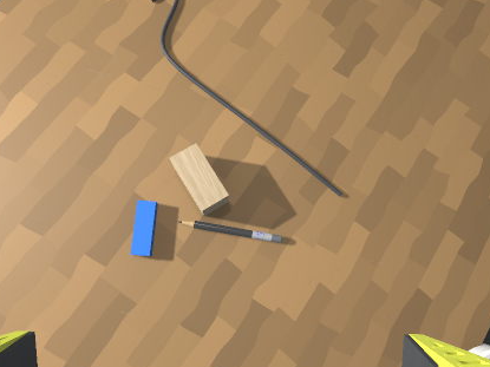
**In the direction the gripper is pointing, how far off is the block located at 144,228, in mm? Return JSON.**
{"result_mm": 275}

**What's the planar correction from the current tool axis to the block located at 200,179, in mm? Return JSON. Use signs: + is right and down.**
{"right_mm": -51, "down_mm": -46}

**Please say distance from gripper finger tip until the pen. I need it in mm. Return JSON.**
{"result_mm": 288}

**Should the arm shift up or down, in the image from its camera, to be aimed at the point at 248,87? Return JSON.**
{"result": "up"}

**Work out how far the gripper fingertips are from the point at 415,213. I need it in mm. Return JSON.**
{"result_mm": 397}

